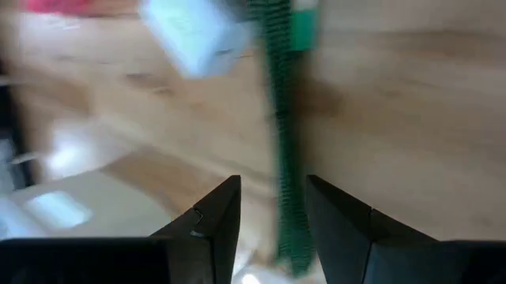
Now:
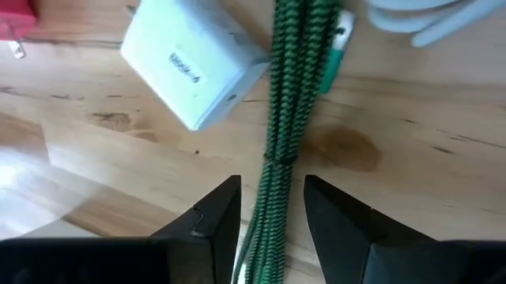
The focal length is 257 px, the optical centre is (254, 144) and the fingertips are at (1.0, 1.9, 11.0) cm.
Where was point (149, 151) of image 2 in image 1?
[169, 106]
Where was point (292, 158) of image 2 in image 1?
[285, 111]
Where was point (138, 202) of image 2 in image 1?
[163, 151]
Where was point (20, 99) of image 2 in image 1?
[75, 65]
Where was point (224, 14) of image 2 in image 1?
out of view
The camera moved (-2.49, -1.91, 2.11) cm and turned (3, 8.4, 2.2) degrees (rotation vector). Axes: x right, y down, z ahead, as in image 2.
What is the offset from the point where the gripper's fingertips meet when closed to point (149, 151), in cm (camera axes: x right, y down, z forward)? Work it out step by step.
Same point in image 1: (169, 106)
Lens distortion: small
Without the rotation = (169, 106) rotated by (-3, -8.4, -2.2) degrees = (124, 122)
Disparity in y = 122 - 151 = -29 px
Pixels from centre = 122 - 144 = -22 px
Depth = (focal length * move down - pixels from centre * move ahead) / disparity = (257 * (-1.91) - (-22) * 2.11) / (-29) = (-490.87 - (-46.42)) / (-29) = -444.45 / (-29) = 15.3 cm
Right of the camera = (x - centre x) * depth / focal length = (149 - 254) * 15.3 / 257 = -6.3 cm
Down from the camera = (y - centre y) * depth / focal length = (151 - 144) * 15.3 / 257 = 0.4 cm
Offset = (right, down, depth) - fingertips = (-6.3, 0.4, 15.3) - (1.0, 1.9, 11.0) = (-7.3, -1.5, 4.3) cm
Between the fingers? no
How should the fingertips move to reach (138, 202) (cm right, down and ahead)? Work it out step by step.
Same point in image 1: (163, 151)
Lens distortion: small
Without the rotation = (163, 151) rotated by (-3, -8.4, -2.2) degrees = (118, 170)
Disparity in y = 170 - 202 = -32 px
Pixels from centre = 170 - 144 = 26 px
Depth = (focal length * move down - pixels from centre * move ahead) / disparity = (257 * (-1.91) - 26 * 2.11) / (-32) = (-490.87 - 54.86) / (-32) = -545.73 / (-32) = 17.1 cm
Right of the camera = (x - centre x) * depth / focal length = (138 - 254) * 17.1 / 257 = -7.7 cm
Down from the camera = (y - centre y) * depth / focal length = (202 - 144) * 17.1 / 257 = 3.9 cm
Offset = (right, down, depth) - fingertips = (-7.7, 3.9, 17.1) - (1.0, 1.9, 11.0) = (-8.7, 2.0, 6.1) cm
Between the fingers? no
